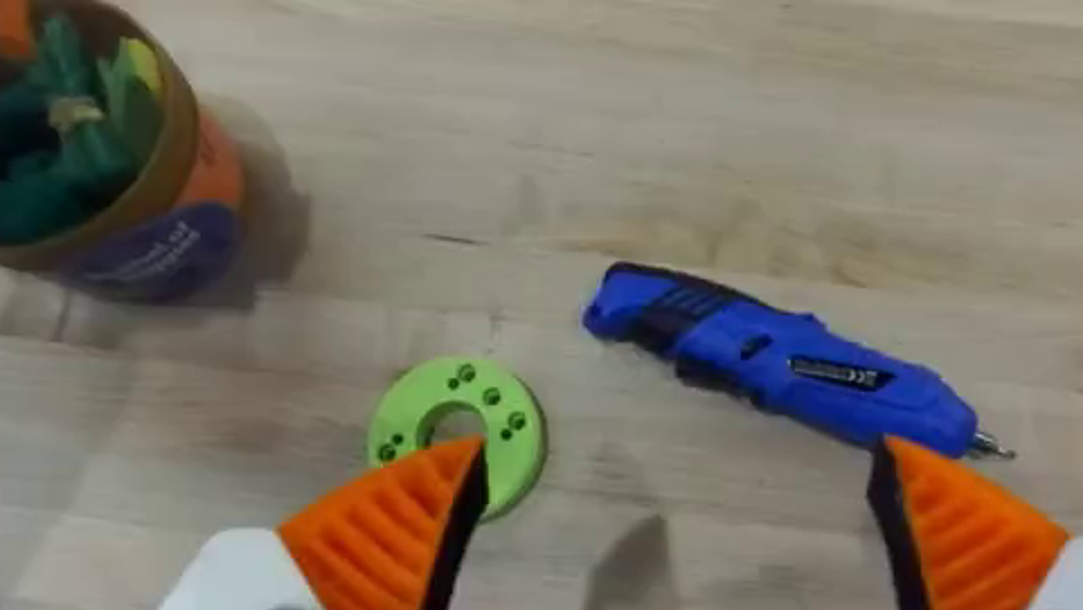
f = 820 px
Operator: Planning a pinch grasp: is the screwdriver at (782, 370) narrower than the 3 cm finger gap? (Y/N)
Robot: N
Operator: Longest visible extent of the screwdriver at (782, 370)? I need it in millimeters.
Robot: 216
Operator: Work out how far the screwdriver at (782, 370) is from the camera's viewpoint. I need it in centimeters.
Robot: 40.1
